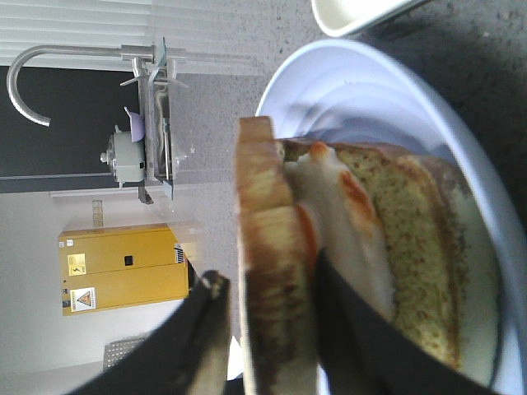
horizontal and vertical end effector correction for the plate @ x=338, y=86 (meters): 0.03 right; 0.05 up
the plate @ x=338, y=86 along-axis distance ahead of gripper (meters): 0.11
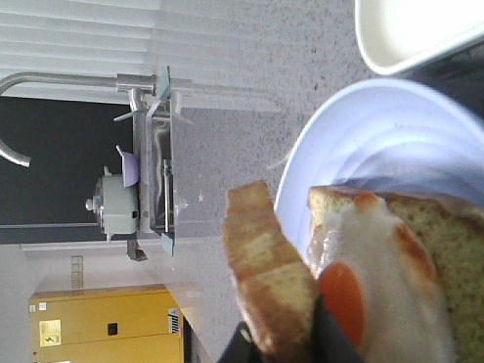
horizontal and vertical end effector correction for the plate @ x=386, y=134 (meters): 0.04 right; 0.03 up
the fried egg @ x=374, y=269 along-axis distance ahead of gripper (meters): 0.07
